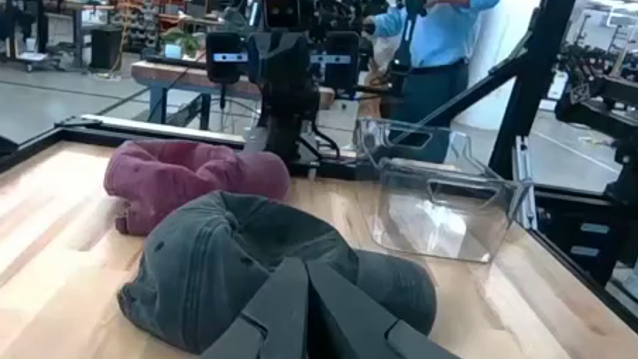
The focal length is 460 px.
Where along the depth axis is pixel (222, 352), counting from the camera? Use a full sentence. -> From the look of it, pixel (222, 352) is 61 mm from the camera.
For pixel (146, 337) and pixel (82, 170), which is farther from the camera? Use a full sentence. -> Of pixel (146, 337) and pixel (82, 170), the camera is farther from pixel (82, 170).
How far from pixel (146, 337) is pixel (82, 170)? Use a full sentence. -> The actual distance between pixel (82, 170) and pixel (146, 337) is close to 377 mm.
closest to cam between pixel (537, 31) and pixel (494, 280)? Use a full sentence. -> Of pixel (537, 31) and pixel (494, 280), nearest the camera position is pixel (494, 280).
Please determine whether pixel (134, 21) is closer to the camera than pixel (205, 298). -> no
Say how far pixel (205, 298) is from pixel (537, 31). Use a full sentence. -> A string stretched from pixel (205, 298) to pixel (537, 31) would measure 654 mm.
dist pixel (222, 352) to pixel (134, 21)? Use a full sentence. -> A straight line from pixel (222, 352) to pixel (134, 21) would be 4555 mm long.
